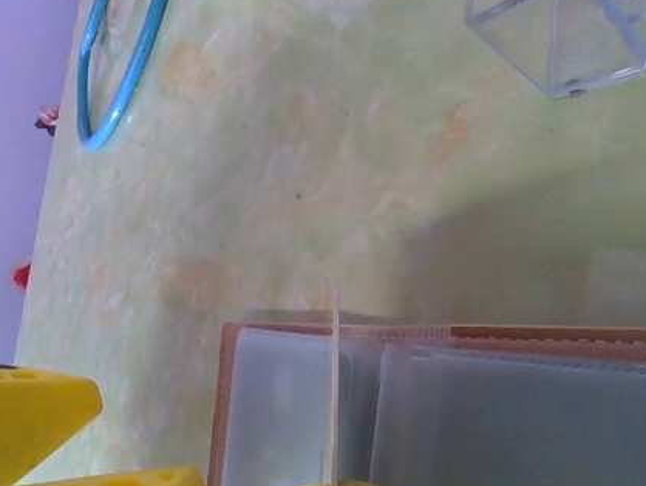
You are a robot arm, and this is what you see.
**Question:** Depth to the spot at pixel (353, 359), please.
**Answer:** The depth of the spot at pixel (353, 359) is 5.6 inches.

**Question:** Identify the one closer to the camera: the spot at pixel (640, 462) or the spot at pixel (388, 378).
**Answer:** Depth-wise, of the spot at pixel (640, 462) and the spot at pixel (388, 378), the nearer is the spot at pixel (640, 462).

**Question:** The spot at pixel (447, 172) — depth?
**Answer:** The distance from the camera to the spot at pixel (447, 172) is 5.6 inches.

**Question:** Does the spot at pixel (285, 369) appear closer to the camera than the spot at pixel (416, 366) in this picture? Yes or no?
**Answer:** no

**Question:** camera to the spot at pixel (187, 441) distance pls
**Answer:** The distance from the camera to the spot at pixel (187, 441) is 8.9 inches.

